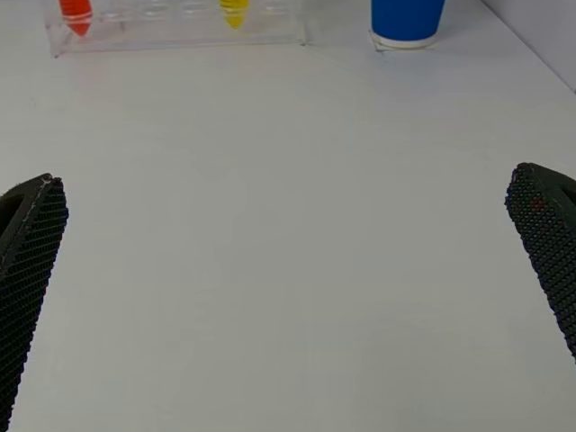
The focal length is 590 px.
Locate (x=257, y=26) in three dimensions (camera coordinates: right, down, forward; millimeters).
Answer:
(-29, -177, 546)

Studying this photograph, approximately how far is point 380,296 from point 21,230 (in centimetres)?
21.8

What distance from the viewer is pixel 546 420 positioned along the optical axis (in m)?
0.24

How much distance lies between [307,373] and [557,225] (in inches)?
6.57

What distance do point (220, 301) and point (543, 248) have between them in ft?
0.64

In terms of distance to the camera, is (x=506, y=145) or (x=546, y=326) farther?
(x=506, y=145)

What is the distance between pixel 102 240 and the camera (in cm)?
32.5

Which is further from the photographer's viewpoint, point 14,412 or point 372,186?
point 372,186

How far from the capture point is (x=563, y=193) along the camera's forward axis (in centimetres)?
11.3

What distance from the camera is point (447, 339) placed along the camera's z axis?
0.897 feet

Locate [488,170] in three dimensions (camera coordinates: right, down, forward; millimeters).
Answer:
(126, -29, 382)

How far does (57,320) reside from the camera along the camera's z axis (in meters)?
0.28

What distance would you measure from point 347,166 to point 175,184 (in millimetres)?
112

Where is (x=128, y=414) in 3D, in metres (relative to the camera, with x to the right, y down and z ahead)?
(-0.067, 0.082, 0.239)

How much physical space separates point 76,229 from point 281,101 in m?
0.20

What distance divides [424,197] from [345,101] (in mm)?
130

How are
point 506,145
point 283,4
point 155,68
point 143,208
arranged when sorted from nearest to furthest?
point 143,208 < point 506,145 < point 155,68 < point 283,4

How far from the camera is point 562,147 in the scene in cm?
40.6

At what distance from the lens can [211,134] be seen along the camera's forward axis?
416 mm

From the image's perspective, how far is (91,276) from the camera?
30.1cm

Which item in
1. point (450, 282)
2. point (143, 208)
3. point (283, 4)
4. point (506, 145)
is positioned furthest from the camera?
point (283, 4)

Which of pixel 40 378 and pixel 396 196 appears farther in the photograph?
pixel 396 196

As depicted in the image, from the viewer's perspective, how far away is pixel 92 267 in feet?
1.01
